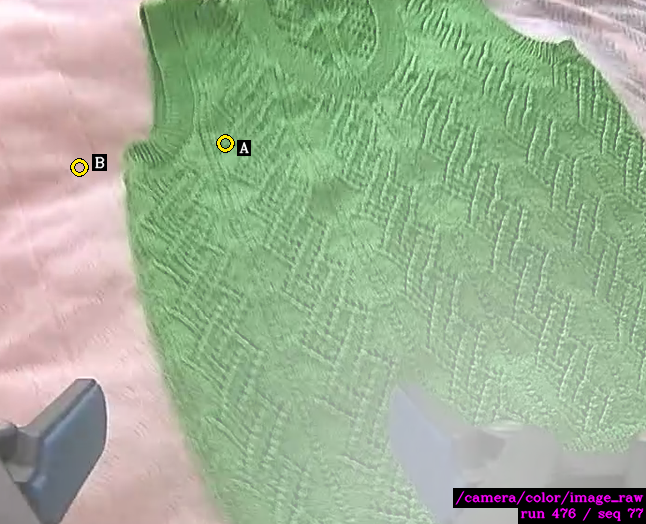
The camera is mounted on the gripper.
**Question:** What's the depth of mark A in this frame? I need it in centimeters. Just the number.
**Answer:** 53.9

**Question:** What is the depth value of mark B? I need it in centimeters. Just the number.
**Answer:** 53.1

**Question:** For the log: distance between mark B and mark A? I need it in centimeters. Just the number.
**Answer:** 11.9

